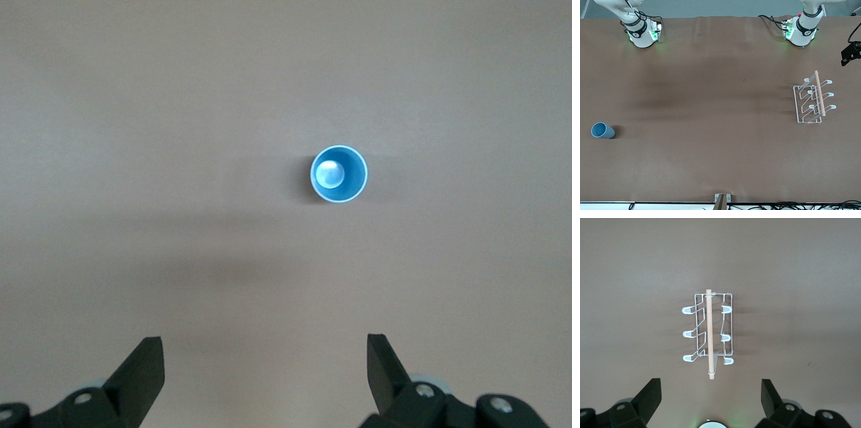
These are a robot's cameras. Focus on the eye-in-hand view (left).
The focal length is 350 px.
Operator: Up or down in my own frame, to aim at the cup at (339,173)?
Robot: up
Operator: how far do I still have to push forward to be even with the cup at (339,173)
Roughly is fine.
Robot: 42 cm
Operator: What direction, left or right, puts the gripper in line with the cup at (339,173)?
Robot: right
